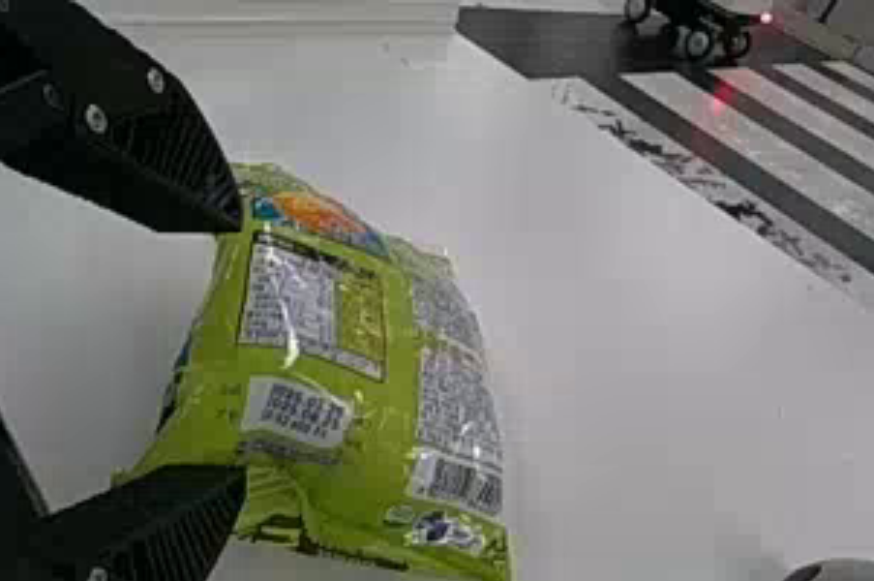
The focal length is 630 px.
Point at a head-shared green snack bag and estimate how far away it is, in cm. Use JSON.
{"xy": [329, 387], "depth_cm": 22.7}
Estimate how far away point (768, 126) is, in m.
3.427
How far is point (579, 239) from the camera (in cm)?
50.6
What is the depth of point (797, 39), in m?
5.478
